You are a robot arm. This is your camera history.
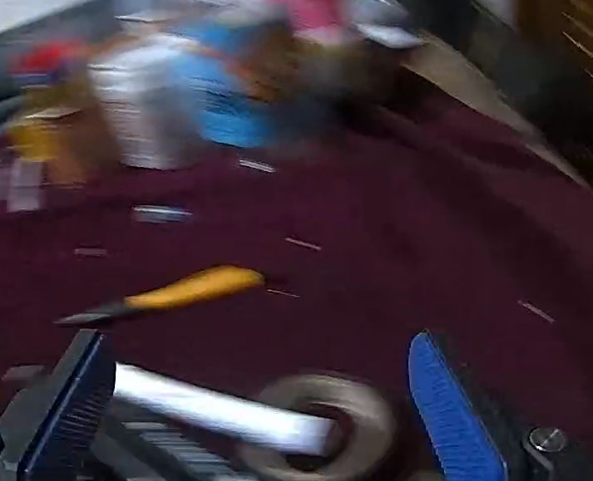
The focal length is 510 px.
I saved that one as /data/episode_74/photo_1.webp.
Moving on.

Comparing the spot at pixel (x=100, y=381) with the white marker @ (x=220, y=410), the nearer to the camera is the spot at pixel (x=100, y=381).
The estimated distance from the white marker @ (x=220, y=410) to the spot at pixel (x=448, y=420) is 122 millimetres.
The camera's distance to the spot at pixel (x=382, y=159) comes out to 364 millimetres.
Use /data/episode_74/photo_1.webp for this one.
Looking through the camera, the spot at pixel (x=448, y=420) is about 92 millimetres away.
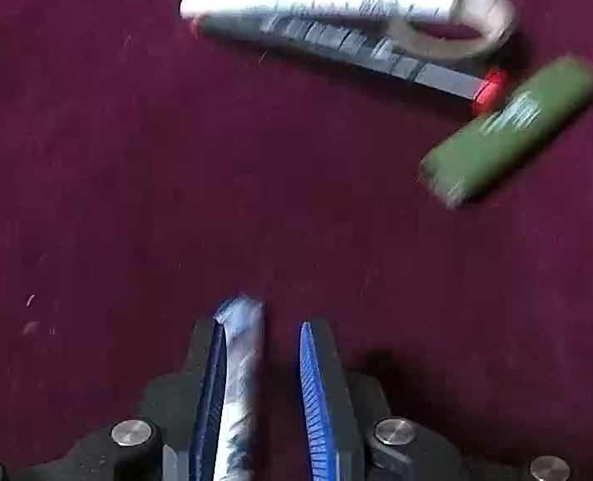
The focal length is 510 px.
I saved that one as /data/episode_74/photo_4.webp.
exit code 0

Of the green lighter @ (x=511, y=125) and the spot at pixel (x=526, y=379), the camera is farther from the green lighter @ (x=511, y=125).
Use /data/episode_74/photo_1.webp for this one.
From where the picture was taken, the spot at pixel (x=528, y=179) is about 288 millimetres away.
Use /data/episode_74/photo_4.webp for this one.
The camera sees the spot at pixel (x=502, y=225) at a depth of 156 millimetres.
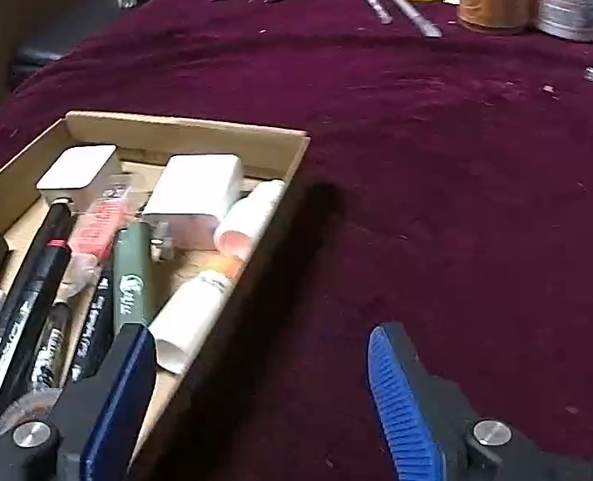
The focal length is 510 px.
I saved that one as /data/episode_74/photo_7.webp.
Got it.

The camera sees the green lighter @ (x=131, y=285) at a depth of 240 millimetres.
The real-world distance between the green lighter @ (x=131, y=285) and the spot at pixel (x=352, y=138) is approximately 187 millimetres.
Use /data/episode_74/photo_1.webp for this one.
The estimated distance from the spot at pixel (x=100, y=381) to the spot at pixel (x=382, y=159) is 300 millimetres.
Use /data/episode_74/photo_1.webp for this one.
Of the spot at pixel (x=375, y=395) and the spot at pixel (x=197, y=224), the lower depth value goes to the spot at pixel (x=375, y=395).
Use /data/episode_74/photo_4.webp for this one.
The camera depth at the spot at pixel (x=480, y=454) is 125 millimetres.
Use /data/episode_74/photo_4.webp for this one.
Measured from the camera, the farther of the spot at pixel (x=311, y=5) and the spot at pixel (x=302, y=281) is the spot at pixel (x=311, y=5).
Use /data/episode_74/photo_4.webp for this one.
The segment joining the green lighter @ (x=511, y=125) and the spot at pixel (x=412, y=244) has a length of 52 millimetres.
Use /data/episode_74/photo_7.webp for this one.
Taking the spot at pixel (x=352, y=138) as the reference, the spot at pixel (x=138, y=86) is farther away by 104 millimetres.
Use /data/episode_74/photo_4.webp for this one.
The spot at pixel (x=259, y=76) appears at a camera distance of 210 millimetres.
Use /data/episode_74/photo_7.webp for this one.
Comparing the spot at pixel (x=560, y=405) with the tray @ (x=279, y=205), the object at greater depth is the tray @ (x=279, y=205).
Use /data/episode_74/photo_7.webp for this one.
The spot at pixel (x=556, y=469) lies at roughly 75 millimetres from the camera.
